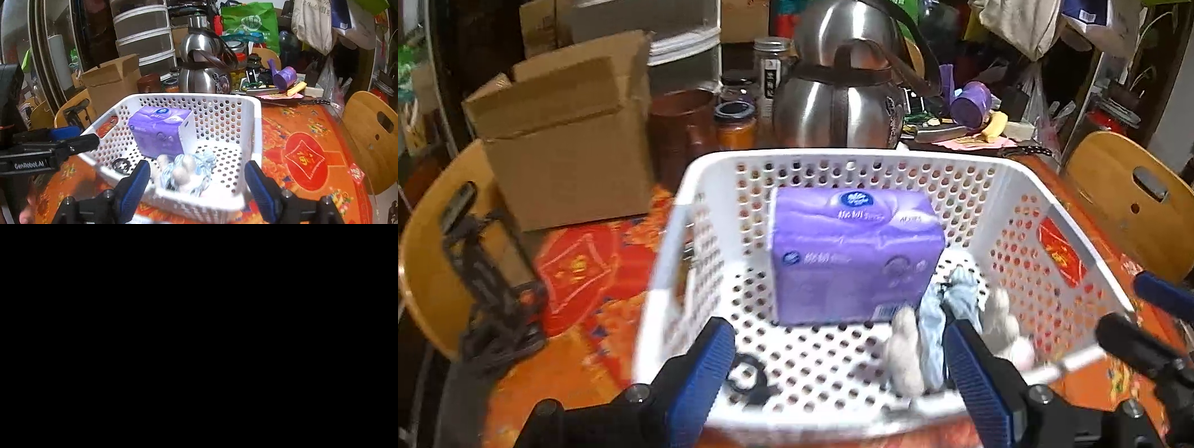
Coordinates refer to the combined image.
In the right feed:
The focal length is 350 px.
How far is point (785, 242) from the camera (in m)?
0.22
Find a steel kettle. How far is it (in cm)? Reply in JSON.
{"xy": [843, 98], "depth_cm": 35.6}
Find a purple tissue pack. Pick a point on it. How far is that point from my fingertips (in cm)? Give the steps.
Where the fingertips would meet: at (838, 322), depth: about 13.1 cm
Purple tissue pack: at (855, 257), depth: about 22.7 cm
Forward = object depth - fingertip depth = 22.7 - 13.1 = 9.6 cm
Right of the fingertips: about 1.1 cm
Down from the fingertips: about -1.8 cm
Distance = sqrt(forward^2 + right^2 + down^2) = sqrt(9.6^2 + 1.1^2 + (-1.8)^2) = 9.8 cm
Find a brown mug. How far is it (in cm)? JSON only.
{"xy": [679, 126], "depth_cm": 35.1}
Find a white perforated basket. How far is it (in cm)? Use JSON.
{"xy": [826, 166], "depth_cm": 28.7}
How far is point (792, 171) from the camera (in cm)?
28.2
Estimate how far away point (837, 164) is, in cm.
28.6
